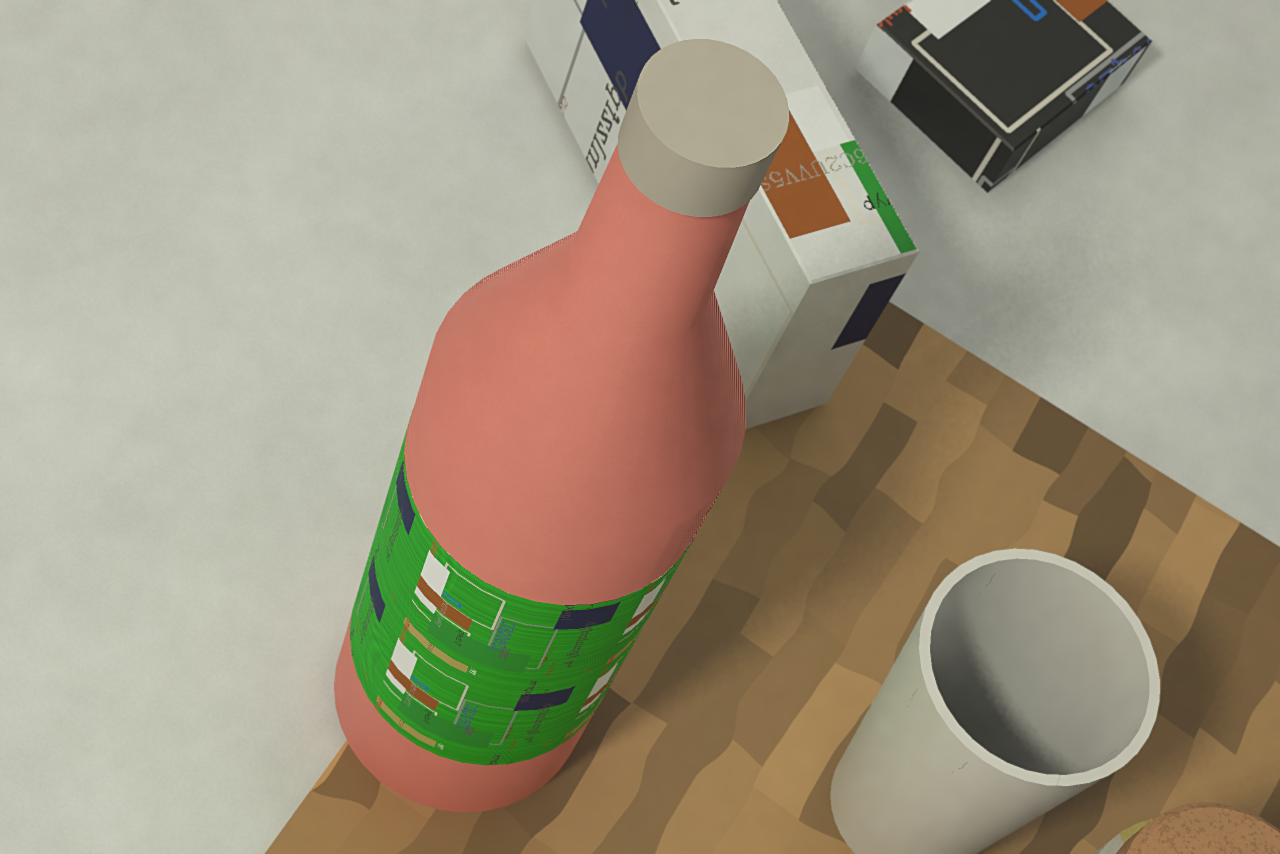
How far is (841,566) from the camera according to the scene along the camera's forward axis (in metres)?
0.755

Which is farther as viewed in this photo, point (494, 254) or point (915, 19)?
point (915, 19)

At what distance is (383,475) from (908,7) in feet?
0.866

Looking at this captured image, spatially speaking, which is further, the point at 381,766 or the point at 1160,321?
the point at 1160,321

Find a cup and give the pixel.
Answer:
(1014, 692)

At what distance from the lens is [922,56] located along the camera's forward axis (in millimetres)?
831

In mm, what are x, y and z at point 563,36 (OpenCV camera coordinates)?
(-26, -132, 795)

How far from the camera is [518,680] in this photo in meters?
0.599

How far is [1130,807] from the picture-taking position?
0.737 m

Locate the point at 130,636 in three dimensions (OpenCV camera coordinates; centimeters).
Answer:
(-15.0, 6.2, 69.1)

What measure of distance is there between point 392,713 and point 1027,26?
0.368m

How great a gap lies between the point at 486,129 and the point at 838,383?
0.152 metres

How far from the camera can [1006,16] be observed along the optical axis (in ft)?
2.785

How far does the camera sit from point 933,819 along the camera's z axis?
2.147 feet

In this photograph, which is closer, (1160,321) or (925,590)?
(925,590)

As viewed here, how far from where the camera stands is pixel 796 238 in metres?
0.692

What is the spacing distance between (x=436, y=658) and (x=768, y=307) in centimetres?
17.4

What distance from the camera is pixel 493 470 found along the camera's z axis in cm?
52.2
